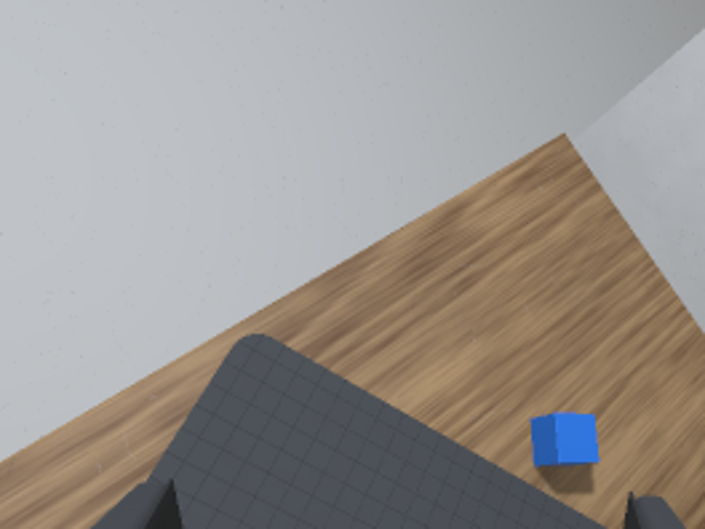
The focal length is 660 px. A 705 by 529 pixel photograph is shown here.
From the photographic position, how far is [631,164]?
63.3cm

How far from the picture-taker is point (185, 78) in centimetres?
132.5

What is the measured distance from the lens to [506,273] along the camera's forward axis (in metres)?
0.422

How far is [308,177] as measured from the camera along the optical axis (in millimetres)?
1327

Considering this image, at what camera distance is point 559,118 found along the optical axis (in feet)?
5.140

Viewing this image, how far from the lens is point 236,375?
1.160ft

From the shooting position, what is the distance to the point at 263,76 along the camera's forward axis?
1.373 metres

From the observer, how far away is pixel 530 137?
152.1 cm
